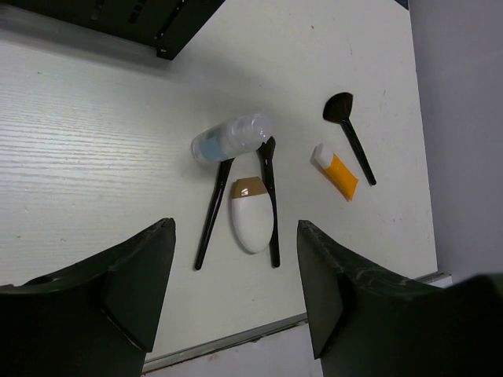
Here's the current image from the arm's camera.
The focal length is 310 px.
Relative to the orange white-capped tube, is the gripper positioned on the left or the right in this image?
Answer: Left.
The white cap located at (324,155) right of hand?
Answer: Yep.
